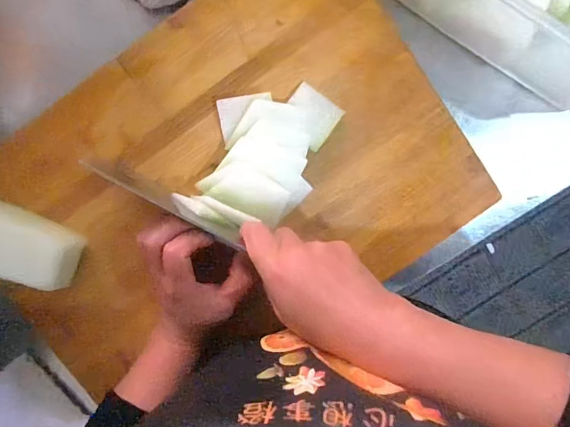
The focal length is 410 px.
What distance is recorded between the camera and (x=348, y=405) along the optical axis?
227mm

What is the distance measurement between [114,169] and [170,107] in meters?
0.077

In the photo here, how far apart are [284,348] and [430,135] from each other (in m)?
0.236

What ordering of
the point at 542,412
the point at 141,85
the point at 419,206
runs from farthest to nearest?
1. the point at 419,206
2. the point at 141,85
3. the point at 542,412

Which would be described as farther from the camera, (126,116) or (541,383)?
(126,116)

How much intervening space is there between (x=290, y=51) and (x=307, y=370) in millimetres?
272

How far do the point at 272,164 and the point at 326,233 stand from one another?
9.1 centimetres

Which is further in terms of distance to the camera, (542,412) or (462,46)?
(462,46)

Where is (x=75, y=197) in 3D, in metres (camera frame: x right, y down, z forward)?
(-0.195, -0.015, 0.367)

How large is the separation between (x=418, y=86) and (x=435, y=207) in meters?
0.113

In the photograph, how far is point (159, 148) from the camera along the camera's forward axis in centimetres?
37.6

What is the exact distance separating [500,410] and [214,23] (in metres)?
0.360

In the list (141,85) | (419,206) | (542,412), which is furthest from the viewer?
(419,206)

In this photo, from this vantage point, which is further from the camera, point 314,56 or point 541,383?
point 314,56

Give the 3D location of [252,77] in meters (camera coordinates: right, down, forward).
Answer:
(-0.031, -0.126, 0.380)

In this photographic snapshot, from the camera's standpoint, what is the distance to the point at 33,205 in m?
0.362

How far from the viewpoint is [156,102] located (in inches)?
14.67

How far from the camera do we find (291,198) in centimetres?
36.4

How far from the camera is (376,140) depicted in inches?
15.58

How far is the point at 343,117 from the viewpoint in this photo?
39.0 centimetres

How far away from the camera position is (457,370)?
26.0cm

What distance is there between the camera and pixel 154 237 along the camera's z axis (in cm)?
30.5

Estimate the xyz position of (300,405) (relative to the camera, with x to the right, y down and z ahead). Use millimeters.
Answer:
(8, 104, 227)
